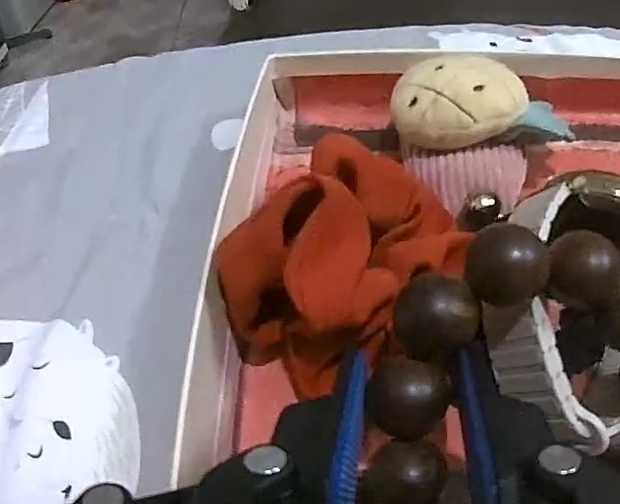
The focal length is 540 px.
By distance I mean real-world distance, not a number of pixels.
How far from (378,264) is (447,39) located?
0.20m

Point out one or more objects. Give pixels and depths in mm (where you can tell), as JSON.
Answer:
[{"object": "shallow tray", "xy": [248, 133], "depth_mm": 201}, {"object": "orange scrunchie", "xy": [318, 255], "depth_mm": 129}, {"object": "watch", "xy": [590, 212], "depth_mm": 133}, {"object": "plush hair clip", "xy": [459, 102], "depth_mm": 186}, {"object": "wooden bead bracelet", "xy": [507, 264]}]

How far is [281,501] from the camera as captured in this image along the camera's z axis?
0.08 metres

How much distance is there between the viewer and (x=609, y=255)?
11.3 cm

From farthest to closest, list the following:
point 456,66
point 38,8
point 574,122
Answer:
point 38,8 > point 574,122 > point 456,66

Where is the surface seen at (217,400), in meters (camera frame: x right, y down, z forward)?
(-0.026, 0.041, 0.145)

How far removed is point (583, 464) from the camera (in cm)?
7.0

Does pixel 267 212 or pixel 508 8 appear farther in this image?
pixel 508 8

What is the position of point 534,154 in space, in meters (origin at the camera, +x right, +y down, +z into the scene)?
(0.098, -0.043, 0.221)

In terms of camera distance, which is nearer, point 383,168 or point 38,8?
point 383,168

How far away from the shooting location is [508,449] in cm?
7.9

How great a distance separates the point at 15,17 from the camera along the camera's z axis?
211.9 centimetres

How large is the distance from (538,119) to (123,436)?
18.4 centimetres

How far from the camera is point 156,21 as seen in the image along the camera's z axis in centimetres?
213.1

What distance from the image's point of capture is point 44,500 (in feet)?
0.46

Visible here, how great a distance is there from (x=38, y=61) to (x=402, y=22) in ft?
5.27

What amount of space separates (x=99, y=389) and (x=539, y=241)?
0.14 meters

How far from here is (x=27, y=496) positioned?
14.0 centimetres
